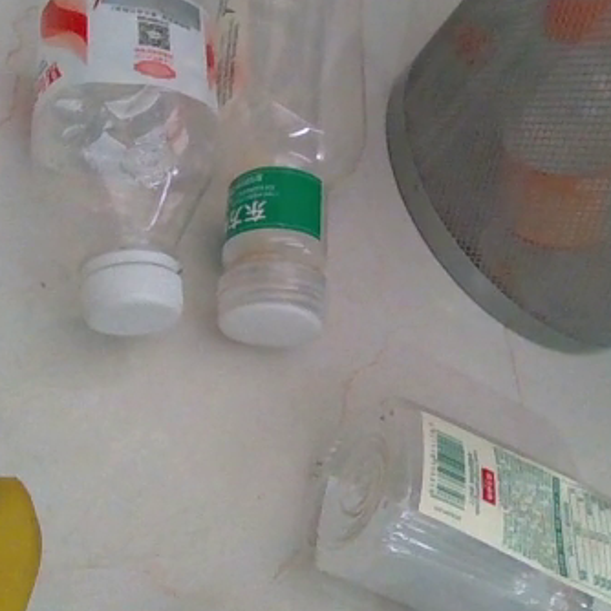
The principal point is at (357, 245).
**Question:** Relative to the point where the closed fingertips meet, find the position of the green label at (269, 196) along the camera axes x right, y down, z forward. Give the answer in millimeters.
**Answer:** -35, -53, 177

